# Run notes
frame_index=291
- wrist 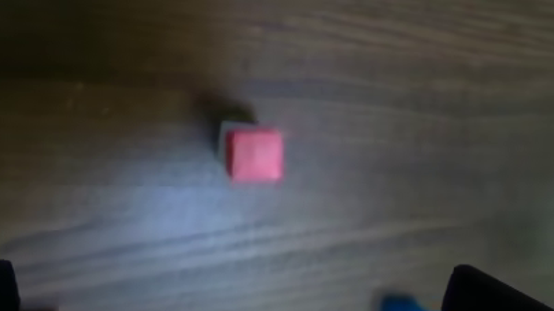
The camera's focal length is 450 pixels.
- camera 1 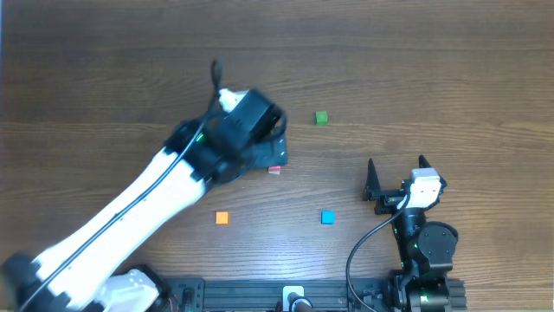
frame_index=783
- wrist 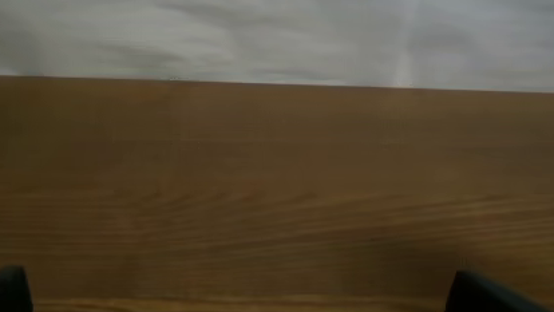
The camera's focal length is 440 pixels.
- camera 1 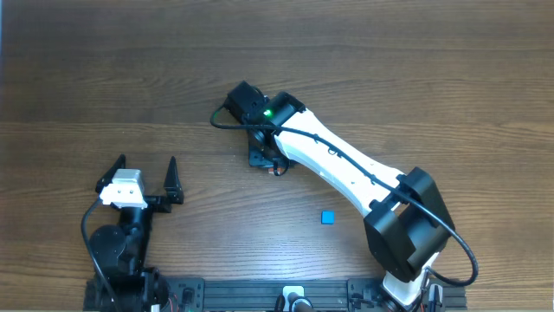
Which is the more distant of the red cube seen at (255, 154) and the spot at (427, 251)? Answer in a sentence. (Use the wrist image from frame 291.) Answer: The spot at (427, 251) sits farther back.
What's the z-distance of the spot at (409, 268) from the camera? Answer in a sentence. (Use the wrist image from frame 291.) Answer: The depth is 12.8 inches.
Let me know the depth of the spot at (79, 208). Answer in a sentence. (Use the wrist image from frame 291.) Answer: It's roughly 10.0 inches from the lens.
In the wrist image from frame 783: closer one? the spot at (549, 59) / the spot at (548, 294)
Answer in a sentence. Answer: The closer one is the spot at (548, 294).
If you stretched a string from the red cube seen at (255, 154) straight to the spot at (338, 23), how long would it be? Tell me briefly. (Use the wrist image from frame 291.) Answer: Looks like 4.2 inches.
